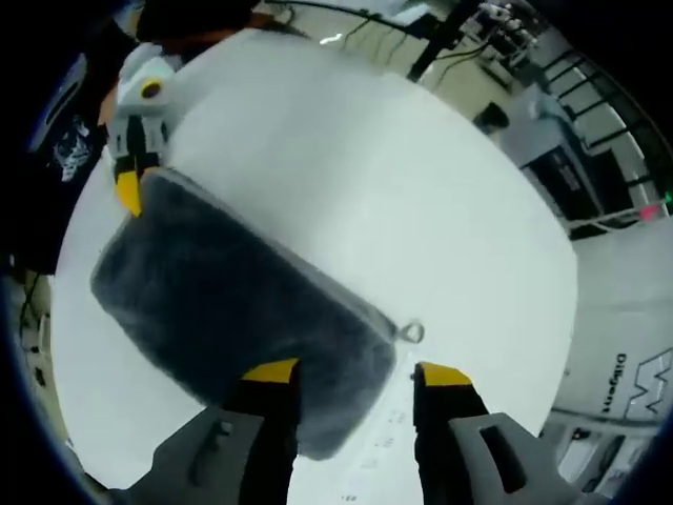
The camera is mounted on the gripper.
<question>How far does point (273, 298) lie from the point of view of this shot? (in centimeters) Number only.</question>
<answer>18.4</answer>
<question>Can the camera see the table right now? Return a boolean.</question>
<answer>true</answer>
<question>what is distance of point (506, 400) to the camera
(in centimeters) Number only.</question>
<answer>29.2</answer>
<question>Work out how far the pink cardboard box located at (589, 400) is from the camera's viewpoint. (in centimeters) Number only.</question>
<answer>not in this picture</answer>
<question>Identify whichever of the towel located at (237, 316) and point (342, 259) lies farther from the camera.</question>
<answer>point (342, 259)</answer>
